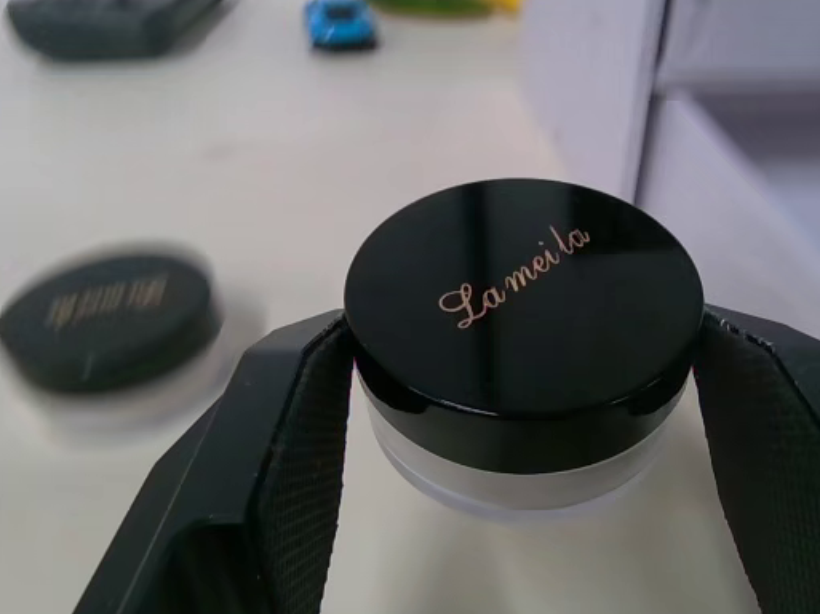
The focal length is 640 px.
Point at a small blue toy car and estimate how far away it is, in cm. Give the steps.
Location: (339, 19)
Edge pixels: (306, 24), (373, 21)
Apparent size = √((373 − 306)² + (24 − 21)²) = 67 px
Actual size ≈ 4.6 cm
Distance = focal length × actual size ÷ apparent size = 640 × 4.6 ÷ 67 = 43.9 cm
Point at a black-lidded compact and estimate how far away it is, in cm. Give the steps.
Location: (523, 312)
Edge pixels: (357, 344), (692, 344)
Apparent size = 692 − 357 = 335 px
Actual size ≈ 4.2 cm
Distance = focal length × actual size ÷ apparent size = 640 × 4.2 ÷ 335 = 8.0 cm
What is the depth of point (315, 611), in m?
0.070
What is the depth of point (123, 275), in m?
0.174
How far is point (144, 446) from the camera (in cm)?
15.8
